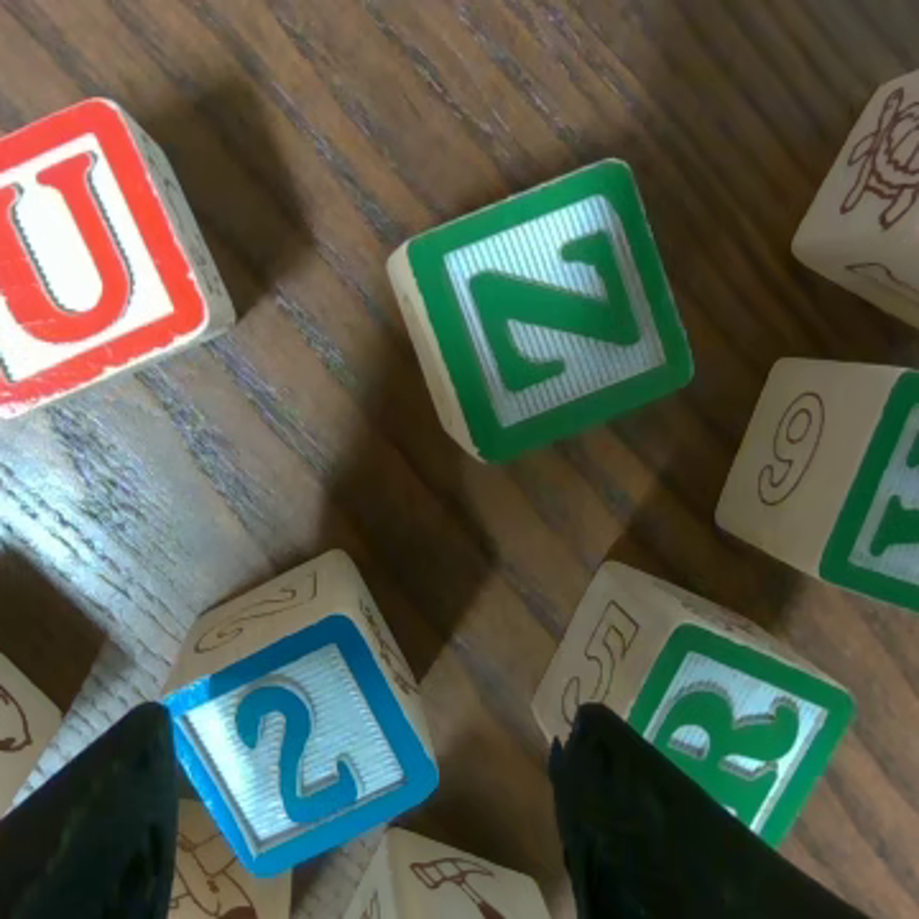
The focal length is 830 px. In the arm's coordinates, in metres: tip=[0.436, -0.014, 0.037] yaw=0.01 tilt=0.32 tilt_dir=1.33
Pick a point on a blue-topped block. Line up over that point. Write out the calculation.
Blue-topped block: pixel (292, 693)
Where the gripper would land: (347, 701)
Gap right in the image ≈ -0.007 m
Gap up in the image ≈ 0.001 m
Image right, in the arm's axes = (cos(yaw), sin(yaw)) = (cos(0.01), sin(0.01)) = (1.000, 0.010)
Image up, in the arm's axes = (-sin(yaw), cos(yaw)) = (-0.010, 1.000)
Move = gap right × image right + gap up × image up = -0.007 × (1.000, 0.010) + 0.001 × (-0.010, 1.000) = (-0.007, 0.001) m
Goal = tip + move = (0.436, -0.014) + (-0.007, 0.001) = (0.429, -0.013) m
Distance to move = √((-0.007)² + 0.001²) = 0.007 m
Lined up before the move (within 0.02 m)? 0.007 < 0.02, so yes
